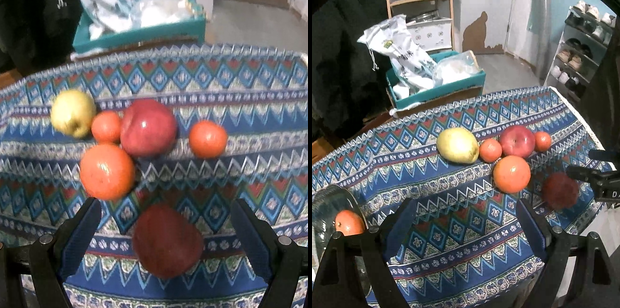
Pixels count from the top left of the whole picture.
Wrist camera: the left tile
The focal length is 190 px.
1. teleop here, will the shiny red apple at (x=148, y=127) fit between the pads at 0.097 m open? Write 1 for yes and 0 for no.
1
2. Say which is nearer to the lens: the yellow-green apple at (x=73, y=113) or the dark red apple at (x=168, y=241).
The dark red apple.
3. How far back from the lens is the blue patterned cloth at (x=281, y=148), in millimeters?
227 mm.
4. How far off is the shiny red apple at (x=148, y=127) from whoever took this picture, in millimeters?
199 mm.
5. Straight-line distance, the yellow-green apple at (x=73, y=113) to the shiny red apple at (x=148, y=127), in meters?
0.107 m.
